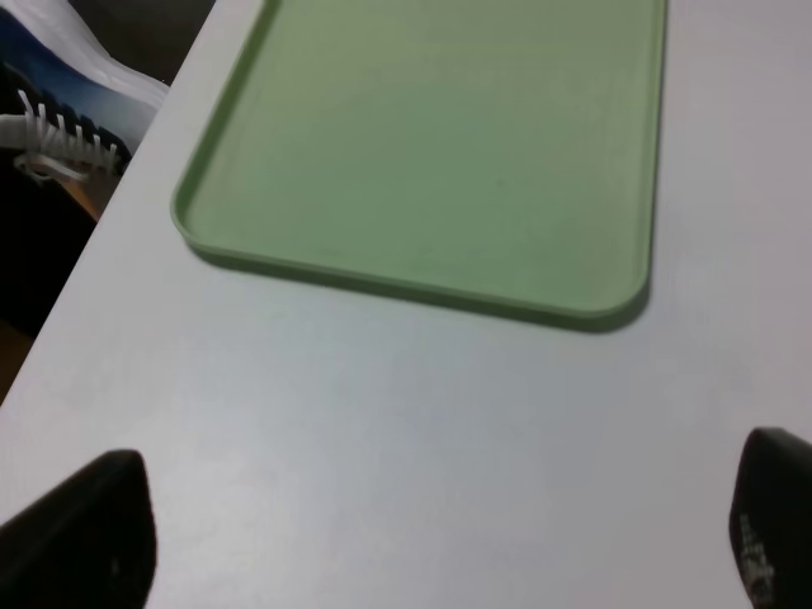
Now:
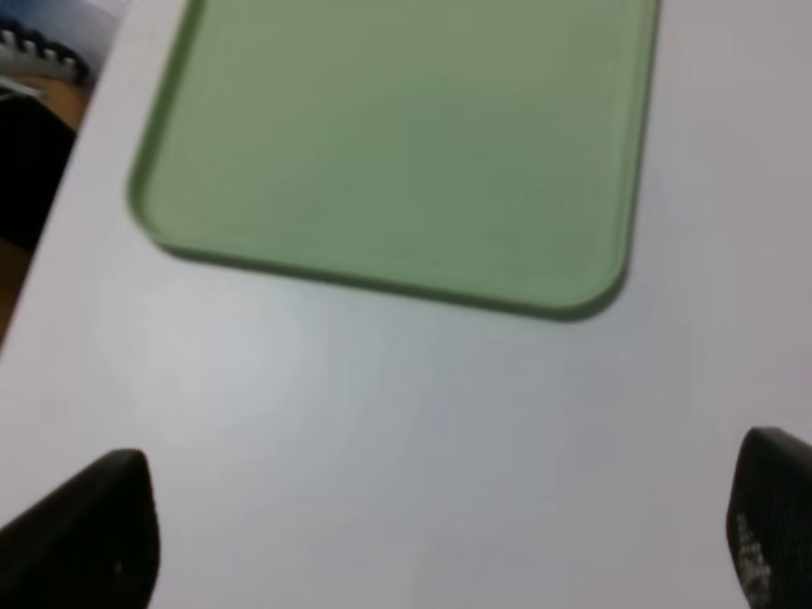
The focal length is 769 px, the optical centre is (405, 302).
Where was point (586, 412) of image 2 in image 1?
[617, 414]
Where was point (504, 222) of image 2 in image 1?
[529, 242]
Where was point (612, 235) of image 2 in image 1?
[634, 254]
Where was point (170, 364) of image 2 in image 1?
[201, 362]
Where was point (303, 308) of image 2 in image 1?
[335, 314]
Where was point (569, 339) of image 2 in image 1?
[596, 346]
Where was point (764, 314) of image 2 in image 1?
[787, 326]
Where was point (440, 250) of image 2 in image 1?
[468, 265]
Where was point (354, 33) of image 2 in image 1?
[388, 87]
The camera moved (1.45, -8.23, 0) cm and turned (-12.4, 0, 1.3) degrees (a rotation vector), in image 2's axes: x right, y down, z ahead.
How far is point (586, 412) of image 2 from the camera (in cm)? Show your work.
Same point in image 1: (617, 414)
Lens distortion: small
Without the rotation = (617, 414) rotated by (12.4, 0, -1.3) degrees = (616, 242)
Disparity in y = 242 - 412 = -170 px
Pixels from centre = 242 - 302 = -60 px
Depth = (focal length × move down - pixels from centre × move ahead) / disparity = (769 × (-8.23) - (-60) × 0) / (-170) = (-6328.87 - 0) / (-170) = -6328.87 / (-170) = 37.2 cm
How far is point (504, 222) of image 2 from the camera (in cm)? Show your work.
Same point in image 1: (529, 242)
Lens distortion: small
Without the rotation = (529, 242) rotated by (12.4, 0, -1.3) degrees = (531, 66)
Disparity in y = 66 - 222 = -156 px
Pixels from centre = 66 - 302 = -236 px
Depth = (focal length × move down - pixels from centre × move ahead) / disparity = (769 × (-8.23) - (-236) × 0) / (-156) = (-6328.87 - 0) / (-156) = -6328.87 / (-156) = 40.6 cm
